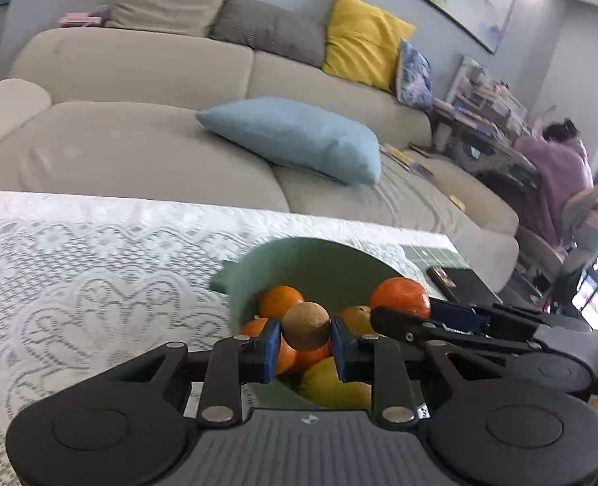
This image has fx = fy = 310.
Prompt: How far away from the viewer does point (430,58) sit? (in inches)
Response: about 54.4 in

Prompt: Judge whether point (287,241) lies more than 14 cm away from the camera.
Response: yes

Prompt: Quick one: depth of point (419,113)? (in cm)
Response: about 138.6 cm

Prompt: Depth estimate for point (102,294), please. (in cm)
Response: about 26.3 cm

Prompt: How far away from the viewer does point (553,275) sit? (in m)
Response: about 1.155 m

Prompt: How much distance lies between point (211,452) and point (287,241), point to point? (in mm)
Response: about 253 mm

